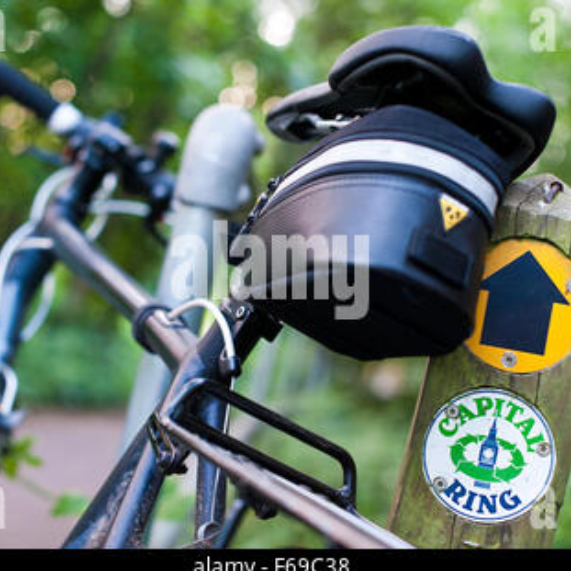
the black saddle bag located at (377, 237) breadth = 0.138 m.
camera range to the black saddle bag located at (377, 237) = 0.537 m.
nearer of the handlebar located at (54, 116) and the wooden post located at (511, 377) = The wooden post.
